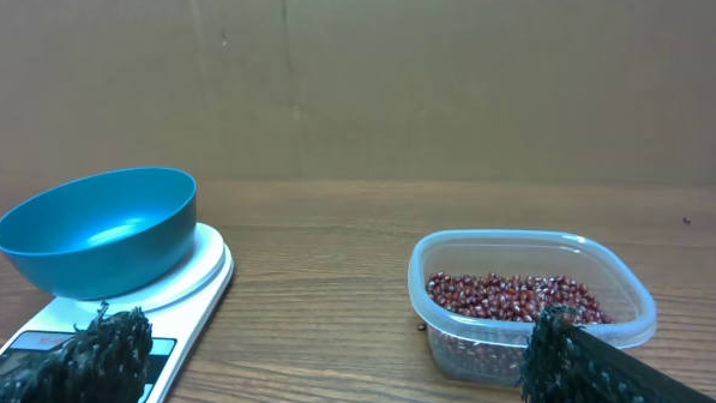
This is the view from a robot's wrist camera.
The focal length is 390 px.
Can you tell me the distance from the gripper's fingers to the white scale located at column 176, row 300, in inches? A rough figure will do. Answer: 12 inches
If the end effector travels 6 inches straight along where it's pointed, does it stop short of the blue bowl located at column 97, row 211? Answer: Yes
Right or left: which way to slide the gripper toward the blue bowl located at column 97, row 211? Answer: Left
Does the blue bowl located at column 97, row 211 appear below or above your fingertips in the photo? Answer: Above
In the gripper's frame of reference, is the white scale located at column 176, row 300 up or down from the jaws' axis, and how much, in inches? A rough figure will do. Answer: Down: 6 inches
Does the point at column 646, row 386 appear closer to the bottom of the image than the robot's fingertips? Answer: Yes
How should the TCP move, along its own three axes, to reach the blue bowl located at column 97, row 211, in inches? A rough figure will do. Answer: Left: 11 inches, down: 5 inches, forward: 12 inches
